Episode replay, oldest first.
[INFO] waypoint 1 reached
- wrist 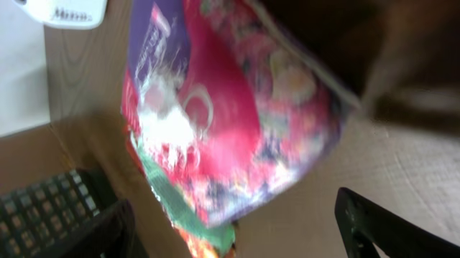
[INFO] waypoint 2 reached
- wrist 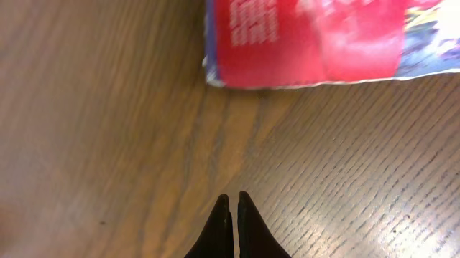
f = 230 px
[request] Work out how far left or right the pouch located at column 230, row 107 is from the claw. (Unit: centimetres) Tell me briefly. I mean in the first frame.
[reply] 0.1 centimetres right.
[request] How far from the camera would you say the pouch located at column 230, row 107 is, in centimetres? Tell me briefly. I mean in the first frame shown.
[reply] It's 8.7 centimetres away.
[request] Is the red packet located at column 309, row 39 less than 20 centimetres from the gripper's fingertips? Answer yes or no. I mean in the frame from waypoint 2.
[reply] yes
